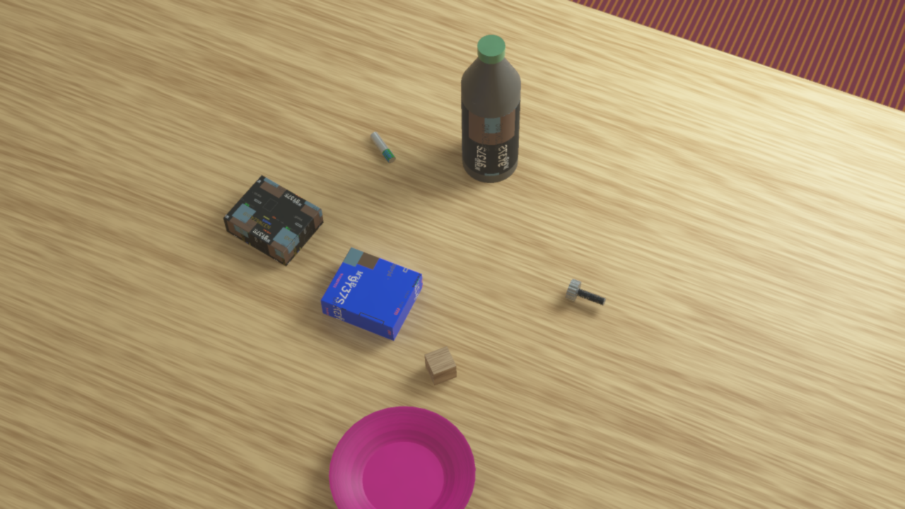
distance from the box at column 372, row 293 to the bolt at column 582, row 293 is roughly 0.23 m
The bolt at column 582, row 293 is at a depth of 1.63 m.
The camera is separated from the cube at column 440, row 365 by 1.57 m.
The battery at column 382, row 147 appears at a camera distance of 1.74 m.
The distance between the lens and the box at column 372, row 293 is 1.62 m.
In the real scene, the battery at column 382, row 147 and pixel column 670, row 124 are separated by 0.35 m, point to point.
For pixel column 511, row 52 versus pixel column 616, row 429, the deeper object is pixel column 511, row 52.
